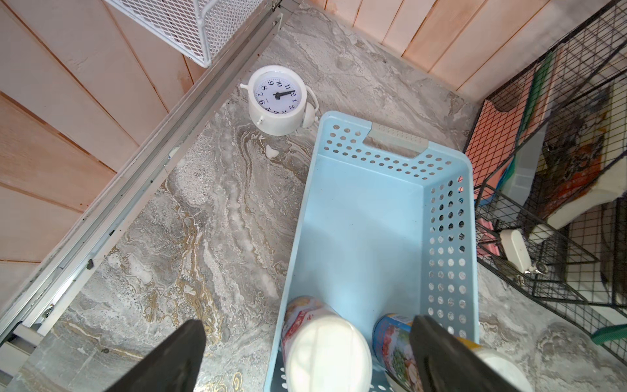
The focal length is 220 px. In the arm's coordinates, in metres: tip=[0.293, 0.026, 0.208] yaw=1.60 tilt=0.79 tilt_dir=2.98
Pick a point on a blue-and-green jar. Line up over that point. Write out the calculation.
Blue-and-green jar: at (395, 343)
Spot straight below the gripper: (284, 298)
Error right in the picture ≈ 0.126 m
Error up in the picture ≈ -0.048 m
Picture right, in the arm's axes = (cos(yaw), sin(yaw)) = (cos(1.60), sin(1.60)) = (-0.029, 1.000)
Picture up, in the arm's axes = (-sin(yaw), cos(yaw)) = (-1.000, -0.029)
Move = error right * picture right + error up * picture up = 0.126 * (-0.029, 1.000) + (-0.048) * (-1.000, -0.029) = (0.044, 0.127) m
Target = tip + move = (0.293, 0.026) + (0.044, 0.127) = (0.337, 0.153) m
Distance to move = sqrt(0.044^2 + 0.127^2) = 0.134 m
Lined up to begin with (within 0.02 m)? 0.134 >= 0.02, so no
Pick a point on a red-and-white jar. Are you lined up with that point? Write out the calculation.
Red-and-white jar: at (326, 346)
Spot straight below the gripper: (284, 298)
Error right in the picture ≈ 0.028 m
Error up in the picture ≈ -0.027 m
Picture right, in the arm's axes = (cos(yaw), sin(yaw)) = (cos(1.60), sin(1.60)) = (-0.029, 1.000)
Picture up, in the arm's axes = (-sin(yaw), cos(yaw)) = (-1.000, -0.029)
Move = error right * picture right + error up * picture up = 0.028 * (-0.029, 1.000) + (-0.027) * (-1.000, -0.029) = (0.026, 0.029) m
Target = tip + move = (0.293, 0.026) + (0.026, 0.029) = (0.319, 0.055) m
Distance to move = sqrt(0.026^2 + 0.029^2) = 0.039 m
Lined up (within 0.02 m)? 0.039 >= 0.02, so no
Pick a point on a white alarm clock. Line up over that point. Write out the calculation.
White alarm clock: at (276, 98)
Spot straight below the gripper: (284, 298)
Error right in the picture ≈ -0.013 m
Error up in the picture ≈ 0.253 m
Picture right, in the arm's axes = (cos(yaw), sin(yaw)) = (cos(1.60), sin(1.60)) = (-0.029, 1.000)
Picture up, in the arm's axes = (-sin(yaw), cos(yaw)) = (-1.000, -0.029)
Move = error right * picture right + error up * picture up = -0.013 * (-0.029, 1.000) + 0.253 * (-1.000, -0.029) = (-0.253, -0.020) m
Target = tip + move = (0.293, 0.026) + (-0.253, -0.020) = (0.040, 0.006) m
Distance to move = sqrt((-0.253)^2 + (-0.020)^2) = 0.254 m
Lined up to begin with (within 0.02 m)? 0.254 >= 0.02, so no
